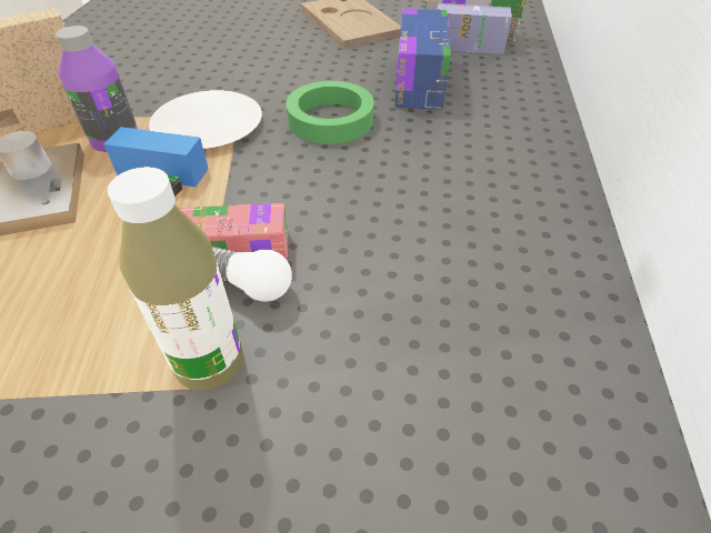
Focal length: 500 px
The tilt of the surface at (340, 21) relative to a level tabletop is 5°.
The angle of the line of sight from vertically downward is 43°.
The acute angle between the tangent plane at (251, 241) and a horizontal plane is 90°.
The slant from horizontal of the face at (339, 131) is 90°.
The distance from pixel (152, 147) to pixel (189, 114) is 5 inches.
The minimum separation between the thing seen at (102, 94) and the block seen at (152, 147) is 1 inch.
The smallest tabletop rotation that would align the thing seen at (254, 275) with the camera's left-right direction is 18°.
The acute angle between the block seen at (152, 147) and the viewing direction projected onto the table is 78°.
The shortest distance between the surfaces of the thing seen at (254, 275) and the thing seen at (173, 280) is 1 inch.
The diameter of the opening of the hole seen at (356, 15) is 2 inches.
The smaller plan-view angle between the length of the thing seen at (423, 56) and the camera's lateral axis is 84°.
